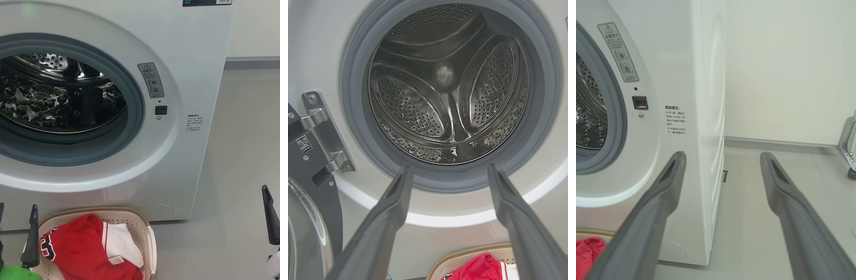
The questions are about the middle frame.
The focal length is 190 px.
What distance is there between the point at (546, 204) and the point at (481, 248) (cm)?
~16.9 centimetres
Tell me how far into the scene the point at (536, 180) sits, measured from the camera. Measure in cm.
~33.3 centimetres
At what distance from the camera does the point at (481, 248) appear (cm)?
~39.2 centimetres
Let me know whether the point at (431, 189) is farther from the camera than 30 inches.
No
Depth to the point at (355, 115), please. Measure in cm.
~30.0 centimetres
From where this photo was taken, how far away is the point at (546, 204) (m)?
~0.337 metres
